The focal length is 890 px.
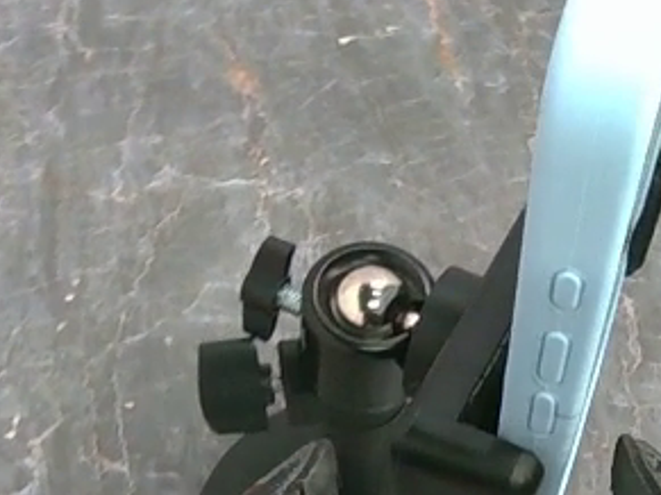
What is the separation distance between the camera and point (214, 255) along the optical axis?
391 millimetres

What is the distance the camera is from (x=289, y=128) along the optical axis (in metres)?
0.431

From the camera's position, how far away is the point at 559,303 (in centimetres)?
10.7

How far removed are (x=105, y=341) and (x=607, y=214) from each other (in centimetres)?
30.1

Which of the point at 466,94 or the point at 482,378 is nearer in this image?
the point at 482,378

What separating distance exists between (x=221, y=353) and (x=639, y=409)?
0.705ft

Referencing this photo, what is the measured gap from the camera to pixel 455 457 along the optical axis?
0.437 ft

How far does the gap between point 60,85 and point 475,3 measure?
209 mm

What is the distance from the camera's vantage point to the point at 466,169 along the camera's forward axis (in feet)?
1.365

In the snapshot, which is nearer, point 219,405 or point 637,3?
point 637,3

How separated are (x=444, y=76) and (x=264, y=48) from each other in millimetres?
88

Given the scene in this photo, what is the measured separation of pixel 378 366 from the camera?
17.5cm

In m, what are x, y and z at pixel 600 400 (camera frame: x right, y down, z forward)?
(0.110, 0.062, 0.348)

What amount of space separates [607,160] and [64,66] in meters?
0.397

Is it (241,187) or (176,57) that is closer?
(241,187)

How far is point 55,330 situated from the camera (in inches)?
14.68

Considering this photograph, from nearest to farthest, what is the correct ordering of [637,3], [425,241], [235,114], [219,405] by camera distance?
[637,3], [219,405], [425,241], [235,114]

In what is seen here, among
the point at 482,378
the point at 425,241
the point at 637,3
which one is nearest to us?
the point at 637,3

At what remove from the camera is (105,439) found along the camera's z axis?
1.135ft

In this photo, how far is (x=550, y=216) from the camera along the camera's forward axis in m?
0.099

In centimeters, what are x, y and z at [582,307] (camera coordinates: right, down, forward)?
(3.1, 0.7, 10.6)

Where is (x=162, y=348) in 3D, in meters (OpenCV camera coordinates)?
(-0.065, 0.041, 0.367)

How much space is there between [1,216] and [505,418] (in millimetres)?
321
